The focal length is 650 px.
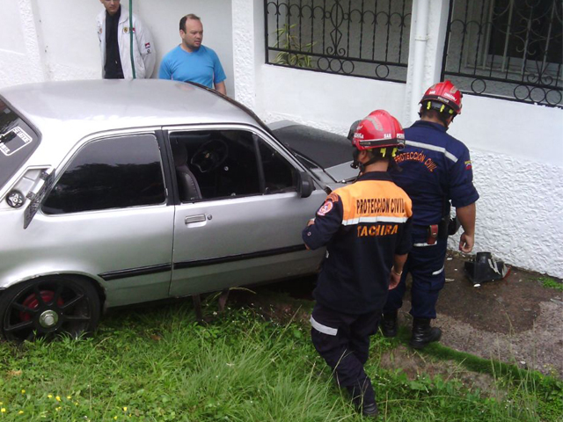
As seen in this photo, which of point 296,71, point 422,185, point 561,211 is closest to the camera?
point 422,185

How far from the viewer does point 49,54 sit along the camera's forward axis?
9031 mm

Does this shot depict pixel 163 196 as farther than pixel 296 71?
No

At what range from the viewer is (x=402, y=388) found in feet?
13.7

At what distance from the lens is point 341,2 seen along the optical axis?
712 centimetres

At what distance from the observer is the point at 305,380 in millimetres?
3893

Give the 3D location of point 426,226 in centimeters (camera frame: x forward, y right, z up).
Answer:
(431, 95, -10)

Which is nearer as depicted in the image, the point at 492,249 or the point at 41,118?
the point at 41,118

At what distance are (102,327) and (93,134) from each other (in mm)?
1357

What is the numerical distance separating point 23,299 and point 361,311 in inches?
79.9

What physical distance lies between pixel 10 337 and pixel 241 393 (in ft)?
4.83

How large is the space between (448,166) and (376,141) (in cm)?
87

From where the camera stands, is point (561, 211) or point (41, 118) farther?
point (561, 211)

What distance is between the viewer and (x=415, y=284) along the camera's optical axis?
4.53 m

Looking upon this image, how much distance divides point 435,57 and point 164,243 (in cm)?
293

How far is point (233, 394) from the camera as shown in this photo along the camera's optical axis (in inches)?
151

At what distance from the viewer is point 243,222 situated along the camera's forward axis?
437cm

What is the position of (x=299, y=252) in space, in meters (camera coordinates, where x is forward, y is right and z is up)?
(4.71, 0.13, -0.30)

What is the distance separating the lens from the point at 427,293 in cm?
449

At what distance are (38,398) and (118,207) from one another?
1187mm

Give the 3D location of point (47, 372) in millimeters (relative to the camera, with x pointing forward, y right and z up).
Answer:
(3826, -1367, -945)

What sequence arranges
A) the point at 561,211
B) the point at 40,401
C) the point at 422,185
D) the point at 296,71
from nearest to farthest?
the point at 40,401 < the point at 422,185 < the point at 561,211 < the point at 296,71

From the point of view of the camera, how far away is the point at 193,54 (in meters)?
6.66
